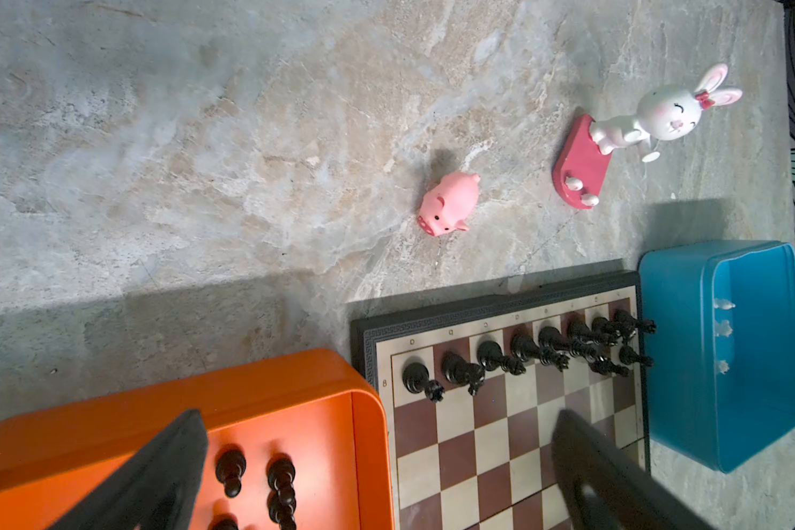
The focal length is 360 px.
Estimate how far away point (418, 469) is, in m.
0.237
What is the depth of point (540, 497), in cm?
28.3
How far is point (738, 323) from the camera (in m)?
0.436
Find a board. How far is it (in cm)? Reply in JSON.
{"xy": [469, 448], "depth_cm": 25.5}
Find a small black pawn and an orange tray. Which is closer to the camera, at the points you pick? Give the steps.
Small black pawn: at (494, 361), depth ≈ 25.0 cm
Orange tray: at (40, 466), depth ≈ 13.0 cm
Comparison: 13.0 < 25.0
Closer to the camera: orange tray
